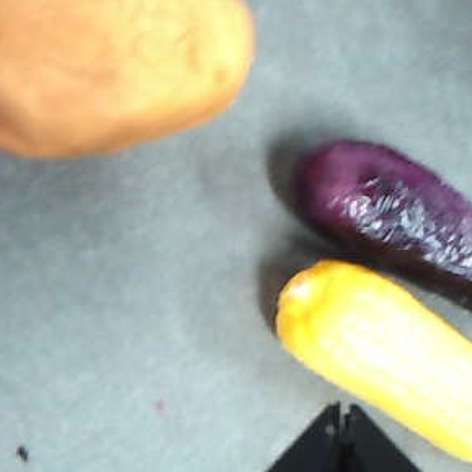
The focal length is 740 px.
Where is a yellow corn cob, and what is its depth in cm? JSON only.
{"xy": [350, 324], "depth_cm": 23.8}
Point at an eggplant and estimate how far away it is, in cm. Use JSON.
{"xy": [360, 193], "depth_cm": 24.8}
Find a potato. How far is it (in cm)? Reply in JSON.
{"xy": [77, 46], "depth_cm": 18.8}
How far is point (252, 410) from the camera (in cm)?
26.1
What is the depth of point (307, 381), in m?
0.273
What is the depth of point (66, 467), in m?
0.230
